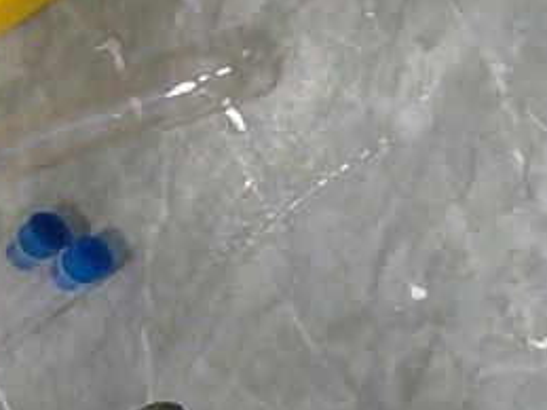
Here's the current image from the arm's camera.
Work out how far point (478,311) is from the camera's viewpoint. Measure in cm. A rough figure will do. I'd say 23 centimetres.
which one is more distant point (142,332) or point (415,134) That's point (142,332).
Need the closer of point (112,318) and point (300,201) to the camera. Point (300,201), I think.
So how far away from us is point (174,263) in this picture (cm)? A rough figure will do. 28 centimetres.
Estimate the true distance between point (112,318) and point (174,263). Measure in cm. A rough figure will do. About 4 centimetres, straight-line.
Depth estimate for point (89,136), please. Measure in cm. A rough figure will do. Its depth is about 29 centimetres.
